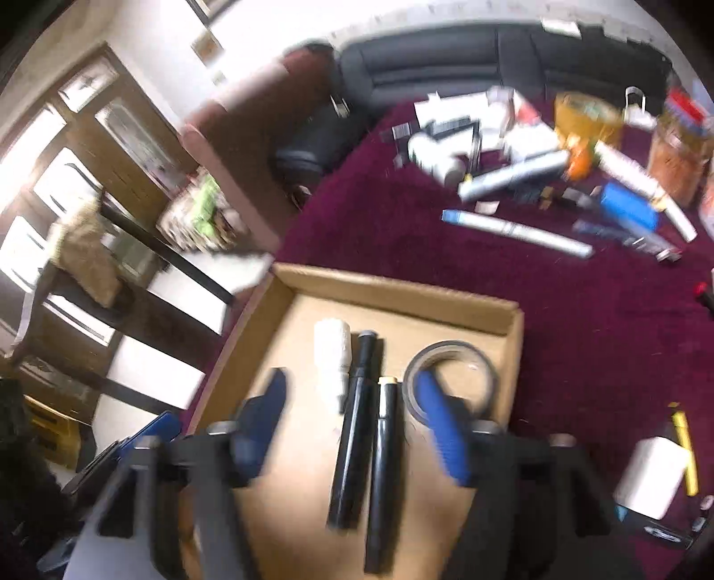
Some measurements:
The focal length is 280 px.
Operator: length the white bottle please
Use cm.
Robot: 7.1 cm.
Operator: So how far is the white bottle at x=333, y=362 from the shallow cardboard box at x=393, y=286 (cm)?
Robot: 6.7 cm.
